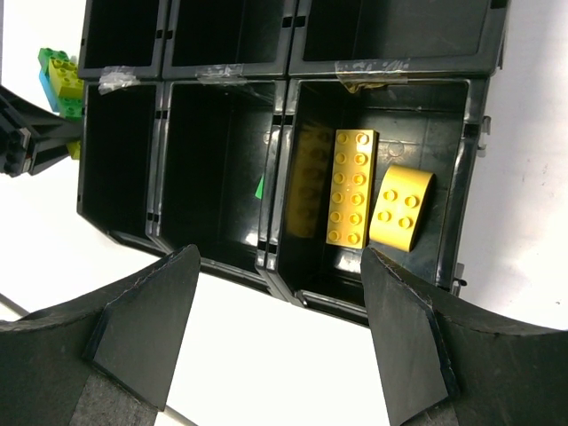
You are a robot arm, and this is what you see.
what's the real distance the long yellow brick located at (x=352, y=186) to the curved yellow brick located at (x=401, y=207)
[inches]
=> 1.8 inches
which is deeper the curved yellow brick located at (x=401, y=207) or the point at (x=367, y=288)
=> the curved yellow brick located at (x=401, y=207)
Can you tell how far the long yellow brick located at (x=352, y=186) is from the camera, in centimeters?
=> 28.4 centimeters
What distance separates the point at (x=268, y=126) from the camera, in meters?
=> 0.331 meters
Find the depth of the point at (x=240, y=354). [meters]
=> 0.361 meters
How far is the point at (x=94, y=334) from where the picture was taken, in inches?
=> 2.9 inches
